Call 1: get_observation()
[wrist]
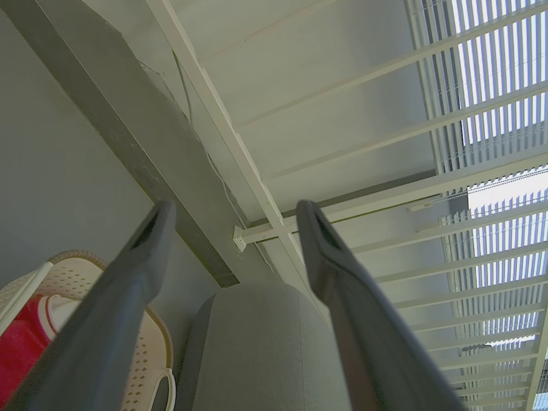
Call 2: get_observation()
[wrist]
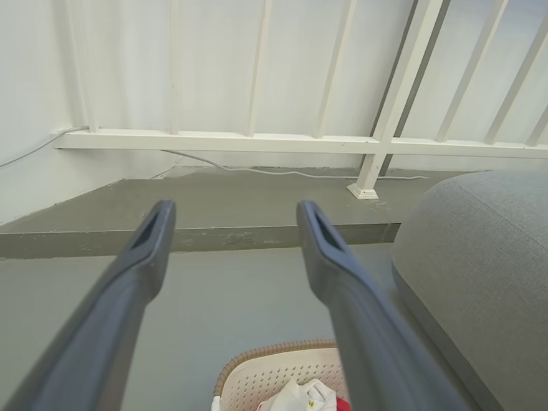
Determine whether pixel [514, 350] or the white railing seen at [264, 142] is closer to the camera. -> Pixel [514, 350].
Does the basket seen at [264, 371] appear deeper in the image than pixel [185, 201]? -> No.
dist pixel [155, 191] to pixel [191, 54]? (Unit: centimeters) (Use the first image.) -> 35.0 cm.
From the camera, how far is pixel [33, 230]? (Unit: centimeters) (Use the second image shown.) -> 59.4 cm.
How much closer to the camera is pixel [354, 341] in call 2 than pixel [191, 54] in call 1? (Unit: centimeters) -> 60.2 cm.
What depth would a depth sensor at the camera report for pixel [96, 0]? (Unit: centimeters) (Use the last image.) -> 57.0 cm.
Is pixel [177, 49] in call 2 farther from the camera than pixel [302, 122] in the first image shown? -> No.
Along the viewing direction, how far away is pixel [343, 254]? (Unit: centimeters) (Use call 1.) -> 8.4 cm.
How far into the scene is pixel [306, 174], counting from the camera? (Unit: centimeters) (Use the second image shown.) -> 103.8 cm.
